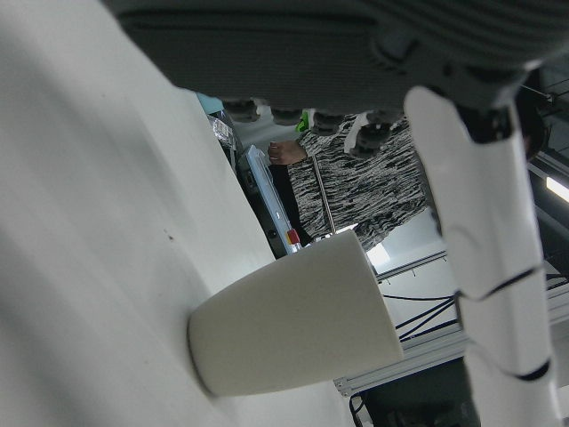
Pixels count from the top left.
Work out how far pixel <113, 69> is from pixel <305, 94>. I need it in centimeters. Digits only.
23.0
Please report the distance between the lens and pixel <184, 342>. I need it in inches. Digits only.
8.7
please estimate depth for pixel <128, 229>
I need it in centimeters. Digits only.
20.9
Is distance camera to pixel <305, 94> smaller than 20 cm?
Yep.
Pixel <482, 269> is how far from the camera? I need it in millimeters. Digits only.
82
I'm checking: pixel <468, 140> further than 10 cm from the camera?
Nope.
